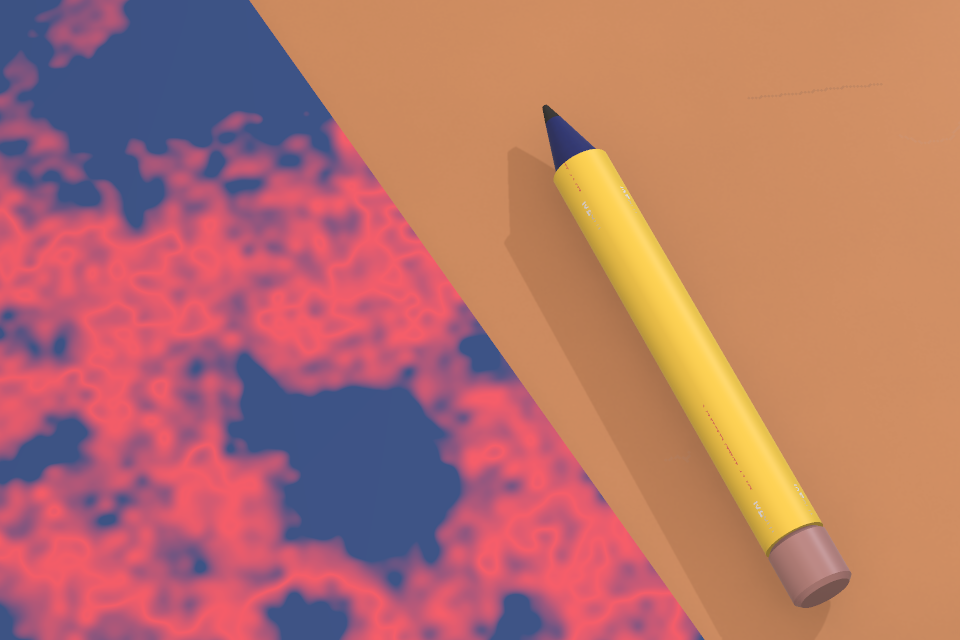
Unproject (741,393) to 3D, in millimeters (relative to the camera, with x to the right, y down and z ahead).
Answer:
(50, 14, 482)

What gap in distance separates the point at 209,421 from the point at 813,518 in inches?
4.67

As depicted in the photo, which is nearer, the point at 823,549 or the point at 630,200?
the point at 823,549

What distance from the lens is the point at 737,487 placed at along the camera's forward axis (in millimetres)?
475

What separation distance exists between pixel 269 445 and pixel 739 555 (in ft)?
0.31

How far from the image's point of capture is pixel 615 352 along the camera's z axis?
0.50 metres

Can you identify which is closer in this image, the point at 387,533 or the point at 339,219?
the point at 387,533

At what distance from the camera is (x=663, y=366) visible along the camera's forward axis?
48.8cm

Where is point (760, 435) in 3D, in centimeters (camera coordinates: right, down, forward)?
(5.3, 2.2, 47.7)

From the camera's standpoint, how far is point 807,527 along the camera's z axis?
0.47m

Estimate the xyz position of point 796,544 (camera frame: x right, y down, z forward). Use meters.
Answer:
(0.059, 0.042, 0.466)

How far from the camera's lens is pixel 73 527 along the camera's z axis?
481 mm

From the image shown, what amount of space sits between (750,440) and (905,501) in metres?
0.03

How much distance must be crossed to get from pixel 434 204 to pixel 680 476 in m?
0.08

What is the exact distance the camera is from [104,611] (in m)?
0.47

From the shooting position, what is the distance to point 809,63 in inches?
20.84

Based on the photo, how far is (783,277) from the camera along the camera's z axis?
0.51m

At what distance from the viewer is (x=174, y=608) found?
474mm

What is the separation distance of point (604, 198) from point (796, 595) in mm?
90
